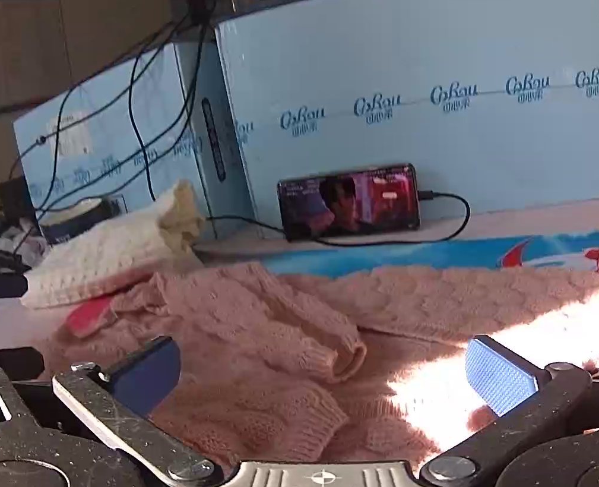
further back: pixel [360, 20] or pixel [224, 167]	pixel [224, 167]
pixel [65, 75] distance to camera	221 cm
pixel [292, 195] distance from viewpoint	48 cm
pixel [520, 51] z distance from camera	42 cm
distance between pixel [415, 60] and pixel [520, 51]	12 cm
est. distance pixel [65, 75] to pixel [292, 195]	238 cm
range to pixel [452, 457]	6 cm
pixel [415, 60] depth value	44 cm
